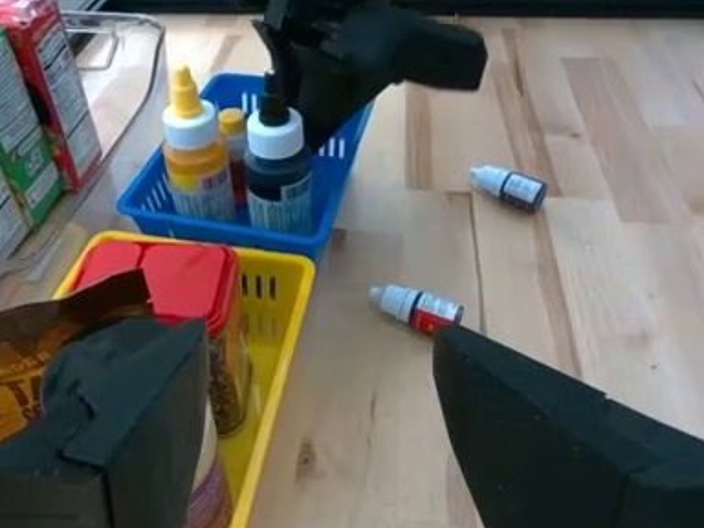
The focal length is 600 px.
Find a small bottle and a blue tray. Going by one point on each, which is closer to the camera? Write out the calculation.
Small bottle: at (193, 147), depth: about 29.9 cm
Blue tray: at (233, 88), depth: about 41.1 cm
Depths: 29.9 < 41.1
Closer: small bottle
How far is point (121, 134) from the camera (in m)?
0.46
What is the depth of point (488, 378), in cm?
8.4
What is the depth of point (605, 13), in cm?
55.9
